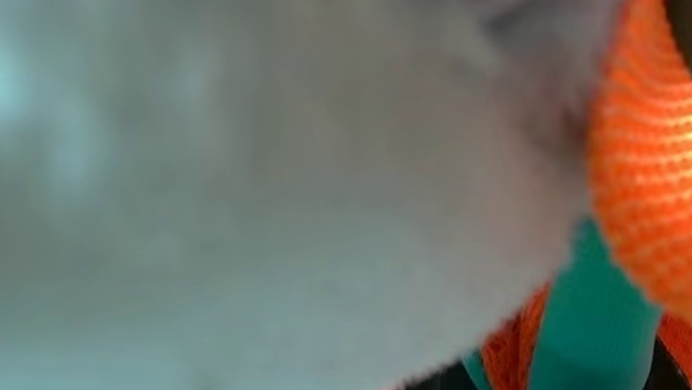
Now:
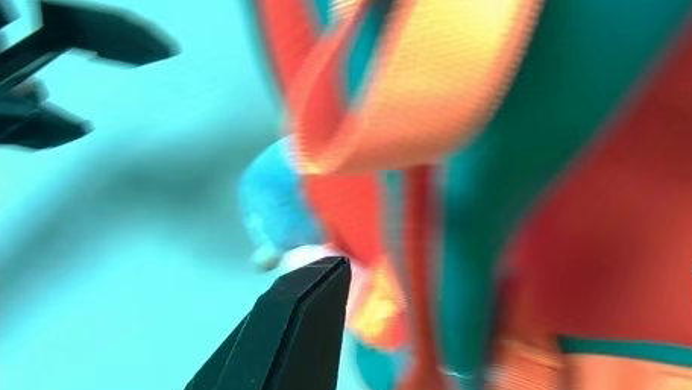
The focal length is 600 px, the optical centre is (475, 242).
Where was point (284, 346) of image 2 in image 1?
on the gripper
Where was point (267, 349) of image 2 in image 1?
on the gripper
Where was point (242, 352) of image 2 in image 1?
on the gripper
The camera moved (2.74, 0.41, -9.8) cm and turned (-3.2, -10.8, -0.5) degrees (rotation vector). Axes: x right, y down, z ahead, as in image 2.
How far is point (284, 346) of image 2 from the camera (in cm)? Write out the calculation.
Match in image 1: it moves with the camera, so can't triangulate
Depth by eye ≈ 9.4 cm
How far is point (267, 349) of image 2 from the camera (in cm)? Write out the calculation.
Match in image 1: it moves with the camera, so can't triangulate
Depth by eye ≈ 9.2 cm
